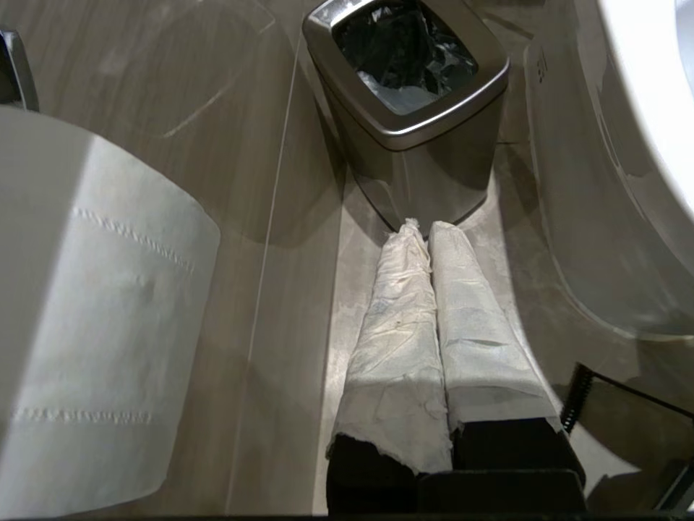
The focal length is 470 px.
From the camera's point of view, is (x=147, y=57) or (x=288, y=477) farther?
(x=288, y=477)

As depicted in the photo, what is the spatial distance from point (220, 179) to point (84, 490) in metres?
0.282

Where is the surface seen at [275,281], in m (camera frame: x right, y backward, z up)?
(-0.074, -0.499, -0.022)

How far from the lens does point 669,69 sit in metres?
0.308

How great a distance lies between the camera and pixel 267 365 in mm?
484

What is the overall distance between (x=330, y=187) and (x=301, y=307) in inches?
8.02

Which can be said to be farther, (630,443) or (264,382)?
(630,443)

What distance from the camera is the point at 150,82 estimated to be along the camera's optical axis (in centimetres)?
28.9

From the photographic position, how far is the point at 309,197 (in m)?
0.604

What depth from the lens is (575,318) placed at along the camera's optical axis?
2.106ft

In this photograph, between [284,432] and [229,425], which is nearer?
[229,425]

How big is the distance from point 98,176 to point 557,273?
2.156 feet

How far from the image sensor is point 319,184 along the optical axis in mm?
645

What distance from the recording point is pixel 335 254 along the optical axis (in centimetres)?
73.4

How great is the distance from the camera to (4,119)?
0.413ft

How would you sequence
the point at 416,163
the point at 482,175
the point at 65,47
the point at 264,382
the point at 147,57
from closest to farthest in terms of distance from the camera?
the point at 65,47, the point at 147,57, the point at 264,382, the point at 416,163, the point at 482,175

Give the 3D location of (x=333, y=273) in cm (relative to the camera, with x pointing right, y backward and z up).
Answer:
(-1.9, -72.7, -1.9)

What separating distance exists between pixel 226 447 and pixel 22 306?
31.9 cm

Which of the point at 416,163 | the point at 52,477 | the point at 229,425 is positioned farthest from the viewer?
the point at 416,163

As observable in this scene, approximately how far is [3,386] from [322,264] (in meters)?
0.557

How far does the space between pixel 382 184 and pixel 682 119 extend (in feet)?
1.250

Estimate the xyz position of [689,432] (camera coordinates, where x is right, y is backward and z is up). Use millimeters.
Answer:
(430, -551, -216)

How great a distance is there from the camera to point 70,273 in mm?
125
